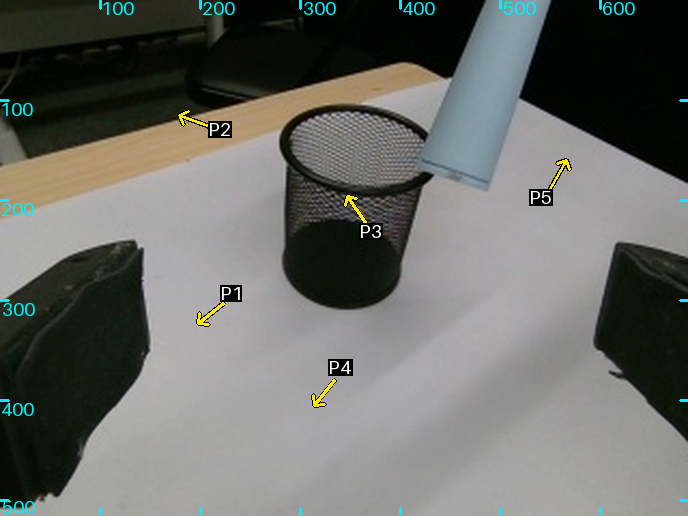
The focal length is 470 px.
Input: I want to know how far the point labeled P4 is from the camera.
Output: It's 25.5 centimetres away.
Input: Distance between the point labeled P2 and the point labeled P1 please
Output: Roughly 157.2 centimetres.
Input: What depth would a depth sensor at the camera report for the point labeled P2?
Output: 166.7 centimetres.
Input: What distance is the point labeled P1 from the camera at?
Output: About 28.4 centimetres from the camera.
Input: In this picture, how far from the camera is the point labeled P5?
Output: It's about 47.9 centimetres away.
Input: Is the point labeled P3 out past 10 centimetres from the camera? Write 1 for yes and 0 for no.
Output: 1
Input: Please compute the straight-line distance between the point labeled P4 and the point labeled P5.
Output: Roughly 37.8 centimetres.
